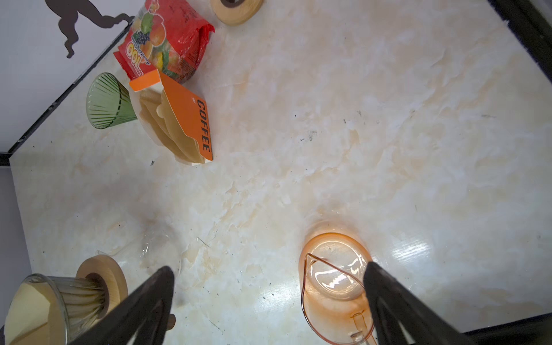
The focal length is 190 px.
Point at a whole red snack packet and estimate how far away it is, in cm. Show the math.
Pixel: (165, 42)
Opposite edges: (132, 24), (198, 64)
Apparent size = √((198 - 132)² + (64 - 24)²) = 77 px
Real size ≈ 14.5 cm
Depth = focal length × real size / apparent size = 190 × 14.5 / 77 = 35.8 cm
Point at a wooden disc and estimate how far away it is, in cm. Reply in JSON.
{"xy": [100, 265], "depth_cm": 27.5}
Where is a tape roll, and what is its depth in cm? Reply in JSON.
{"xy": [234, 12], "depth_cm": 32.3}
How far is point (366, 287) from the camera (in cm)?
9.5
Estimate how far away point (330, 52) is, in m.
0.296
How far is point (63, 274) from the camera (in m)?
0.502
